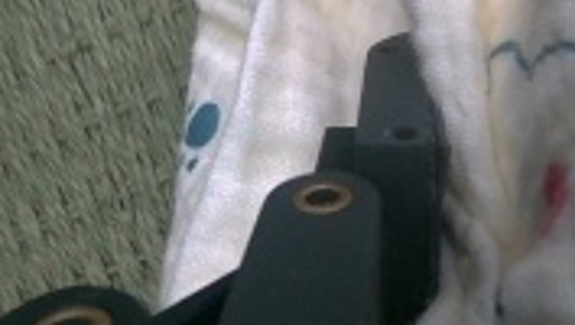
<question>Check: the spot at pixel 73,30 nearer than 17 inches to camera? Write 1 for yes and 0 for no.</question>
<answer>1</answer>
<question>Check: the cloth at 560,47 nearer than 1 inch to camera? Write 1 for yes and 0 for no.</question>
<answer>0</answer>
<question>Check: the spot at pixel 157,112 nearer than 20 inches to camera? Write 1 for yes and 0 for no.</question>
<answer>1</answer>
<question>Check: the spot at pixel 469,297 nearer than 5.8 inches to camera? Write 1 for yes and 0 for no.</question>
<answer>1</answer>
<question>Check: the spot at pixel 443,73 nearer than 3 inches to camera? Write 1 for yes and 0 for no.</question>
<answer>0</answer>
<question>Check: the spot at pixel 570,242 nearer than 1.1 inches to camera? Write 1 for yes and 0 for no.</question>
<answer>0</answer>
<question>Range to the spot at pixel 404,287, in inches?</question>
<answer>About 3.5 inches</answer>
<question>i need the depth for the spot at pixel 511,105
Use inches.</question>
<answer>About 3.3 inches</answer>
